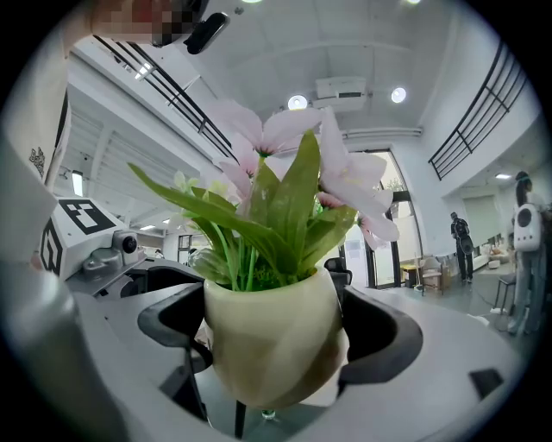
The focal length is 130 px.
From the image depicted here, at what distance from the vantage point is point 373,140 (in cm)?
317.2

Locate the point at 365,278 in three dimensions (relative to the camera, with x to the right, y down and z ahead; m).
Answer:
(2.423, 1.511, 2.931)

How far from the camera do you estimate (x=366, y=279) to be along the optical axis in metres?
2.912

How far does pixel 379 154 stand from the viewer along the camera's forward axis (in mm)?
3430

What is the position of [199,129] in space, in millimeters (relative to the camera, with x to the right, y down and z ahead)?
(-1248, -1543, 1703)

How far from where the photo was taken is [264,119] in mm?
3609

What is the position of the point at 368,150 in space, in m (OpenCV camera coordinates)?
(3.213, -2.460, 3.569)

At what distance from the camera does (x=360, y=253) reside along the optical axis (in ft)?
10.228

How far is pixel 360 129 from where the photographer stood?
2963 mm

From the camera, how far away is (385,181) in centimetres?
319.8

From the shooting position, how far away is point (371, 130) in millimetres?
2955

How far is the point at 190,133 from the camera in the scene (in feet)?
4.200
